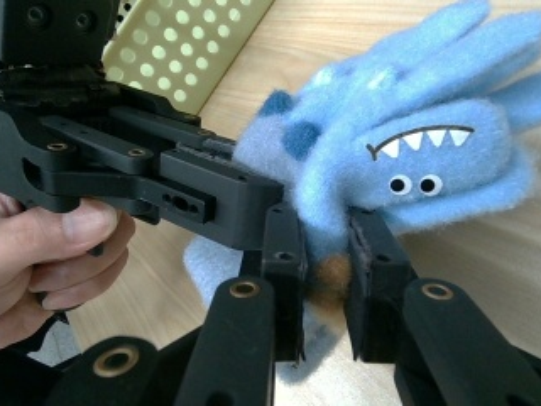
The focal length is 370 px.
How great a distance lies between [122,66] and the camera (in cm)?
24.8

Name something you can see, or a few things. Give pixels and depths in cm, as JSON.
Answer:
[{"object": "glove", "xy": [423, 127], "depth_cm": 8.0}]

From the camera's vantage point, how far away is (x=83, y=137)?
0.12 m

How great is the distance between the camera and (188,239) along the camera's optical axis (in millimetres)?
246

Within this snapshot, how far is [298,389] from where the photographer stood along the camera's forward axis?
15.9cm

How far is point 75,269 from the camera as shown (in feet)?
0.58

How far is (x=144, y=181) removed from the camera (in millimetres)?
119

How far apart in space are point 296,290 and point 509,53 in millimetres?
70

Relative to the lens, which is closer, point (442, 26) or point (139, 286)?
point (442, 26)

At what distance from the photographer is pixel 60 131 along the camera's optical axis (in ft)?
0.41

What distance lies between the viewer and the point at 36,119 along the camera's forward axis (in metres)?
0.13

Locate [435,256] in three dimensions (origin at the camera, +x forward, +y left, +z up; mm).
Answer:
(145, -66, -21)

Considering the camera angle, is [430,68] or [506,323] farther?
[506,323]

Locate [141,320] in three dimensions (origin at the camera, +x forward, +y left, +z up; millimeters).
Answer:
(245, 85, -78)

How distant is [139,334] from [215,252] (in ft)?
0.49

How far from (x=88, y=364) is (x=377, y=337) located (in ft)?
0.17

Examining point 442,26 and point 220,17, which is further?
point 220,17
